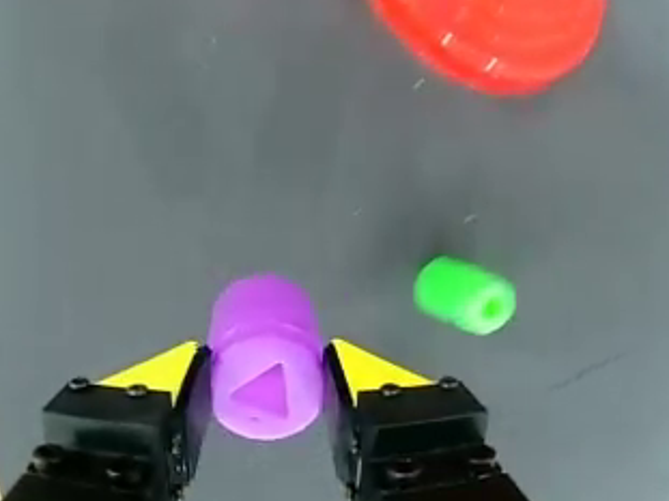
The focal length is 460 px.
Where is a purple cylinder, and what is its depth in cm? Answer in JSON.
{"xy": [265, 358], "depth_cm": 9.4}
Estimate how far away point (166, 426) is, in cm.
7.3
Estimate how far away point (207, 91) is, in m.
0.213
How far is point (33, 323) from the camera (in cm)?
20.3
